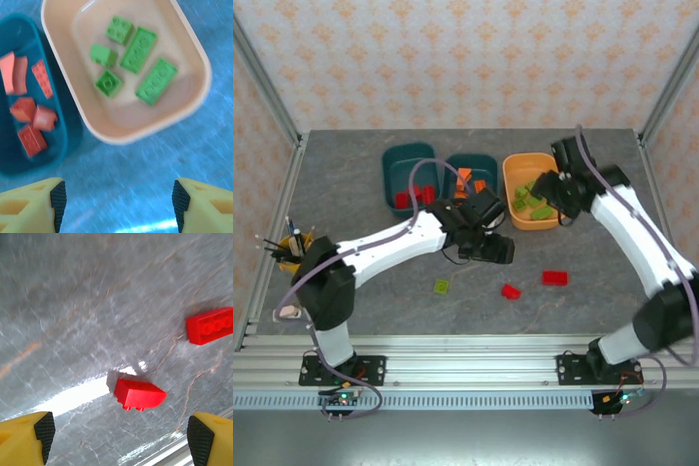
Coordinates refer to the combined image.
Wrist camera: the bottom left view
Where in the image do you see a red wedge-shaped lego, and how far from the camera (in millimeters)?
(139,393), 192 millimeters

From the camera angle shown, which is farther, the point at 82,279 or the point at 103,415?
the point at 103,415

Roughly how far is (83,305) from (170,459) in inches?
9.51

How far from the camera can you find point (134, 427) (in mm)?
236

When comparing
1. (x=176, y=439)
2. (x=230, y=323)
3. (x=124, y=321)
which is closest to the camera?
(x=124, y=321)

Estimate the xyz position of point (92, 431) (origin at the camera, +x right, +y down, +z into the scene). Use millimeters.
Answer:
(-28, 93, 217)

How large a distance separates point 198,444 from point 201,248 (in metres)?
0.223

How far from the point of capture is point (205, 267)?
0.751ft

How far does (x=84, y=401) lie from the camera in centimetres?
20.7

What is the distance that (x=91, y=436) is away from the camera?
0.218 m

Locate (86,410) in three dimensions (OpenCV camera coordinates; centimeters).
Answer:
(-3.3, 6.7, 21.0)

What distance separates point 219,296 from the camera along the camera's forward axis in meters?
0.244

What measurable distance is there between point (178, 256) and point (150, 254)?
0.035 m

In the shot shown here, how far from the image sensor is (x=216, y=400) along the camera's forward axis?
279 millimetres

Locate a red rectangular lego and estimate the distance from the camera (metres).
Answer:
(212, 325), 0.221 metres

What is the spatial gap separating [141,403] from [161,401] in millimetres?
24

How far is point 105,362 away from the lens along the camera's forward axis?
207mm

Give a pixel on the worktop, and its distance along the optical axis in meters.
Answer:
(38,305), 0.174 meters

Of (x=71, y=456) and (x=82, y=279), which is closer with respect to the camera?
(x=82, y=279)

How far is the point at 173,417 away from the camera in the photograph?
25.6 centimetres
